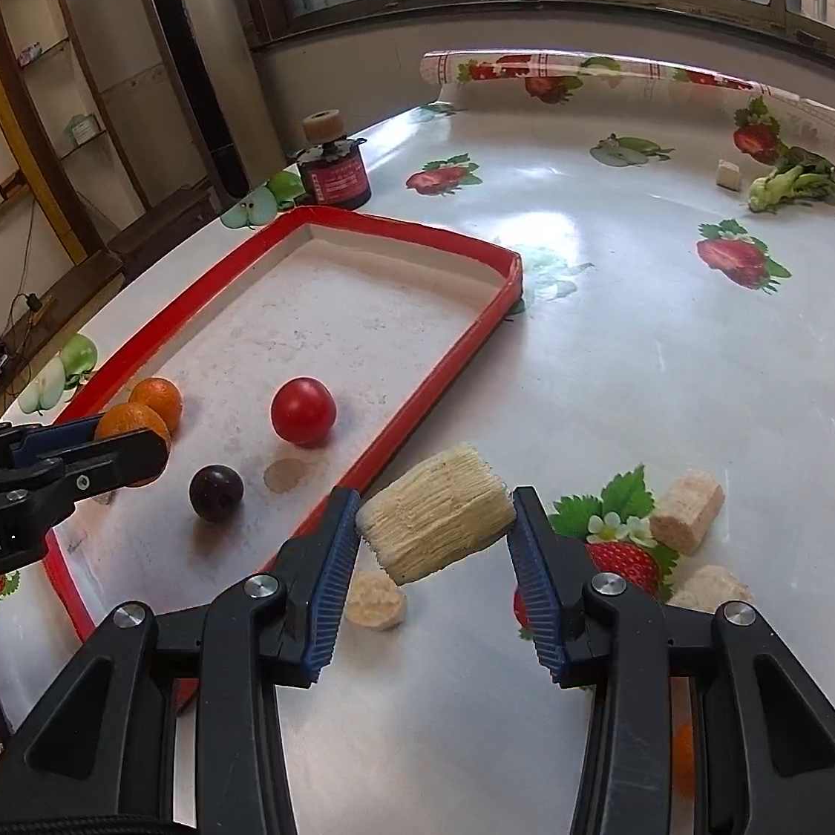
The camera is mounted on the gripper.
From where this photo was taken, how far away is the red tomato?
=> 0.207 meters
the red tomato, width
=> 0.033 meters
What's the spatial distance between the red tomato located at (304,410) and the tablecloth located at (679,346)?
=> 0.199 meters
